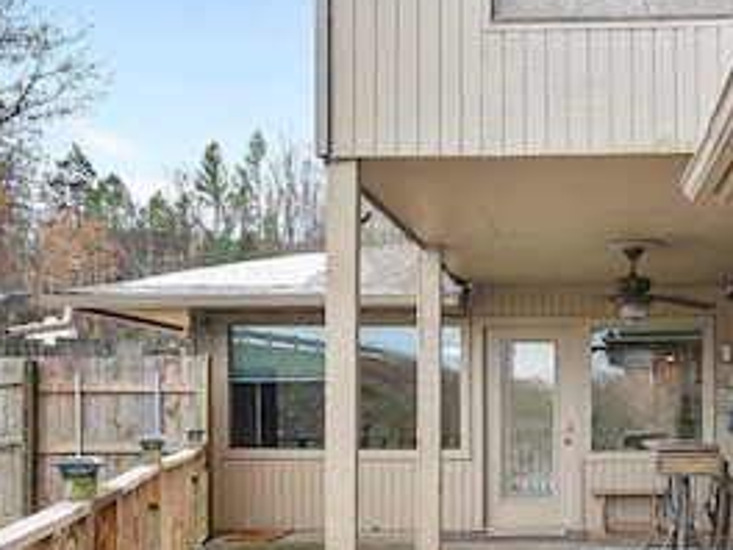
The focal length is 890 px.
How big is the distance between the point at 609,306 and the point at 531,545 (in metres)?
2.33

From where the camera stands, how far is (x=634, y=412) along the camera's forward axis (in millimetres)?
7809

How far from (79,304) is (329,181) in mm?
4632

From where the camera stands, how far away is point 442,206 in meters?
5.42

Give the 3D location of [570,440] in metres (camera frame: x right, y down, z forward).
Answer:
(1.86, 1.50, 7.87)

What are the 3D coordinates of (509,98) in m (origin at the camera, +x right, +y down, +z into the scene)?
(0.70, -0.84, 4.36)

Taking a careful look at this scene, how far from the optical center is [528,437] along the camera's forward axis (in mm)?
8028

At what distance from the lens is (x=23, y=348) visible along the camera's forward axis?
46.2 ft

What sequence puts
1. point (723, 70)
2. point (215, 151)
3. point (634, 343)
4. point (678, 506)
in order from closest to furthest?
1. point (723, 70)
2. point (678, 506)
3. point (634, 343)
4. point (215, 151)

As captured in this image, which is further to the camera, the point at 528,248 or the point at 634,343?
the point at 634,343

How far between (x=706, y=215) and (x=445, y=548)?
346 centimetres

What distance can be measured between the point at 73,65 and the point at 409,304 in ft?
28.0

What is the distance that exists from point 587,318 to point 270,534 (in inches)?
136

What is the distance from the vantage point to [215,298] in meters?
8.19

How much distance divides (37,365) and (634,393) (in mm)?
5423

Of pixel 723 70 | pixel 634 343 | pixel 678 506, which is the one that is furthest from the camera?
pixel 634 343

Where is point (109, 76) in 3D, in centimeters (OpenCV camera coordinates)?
(-360, -282, 1474)

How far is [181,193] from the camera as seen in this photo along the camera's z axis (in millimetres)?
27171

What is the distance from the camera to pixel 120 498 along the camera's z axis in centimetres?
373

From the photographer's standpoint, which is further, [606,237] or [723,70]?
[606,237]

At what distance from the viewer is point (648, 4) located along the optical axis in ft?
14.3

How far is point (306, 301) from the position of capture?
808 centimetres
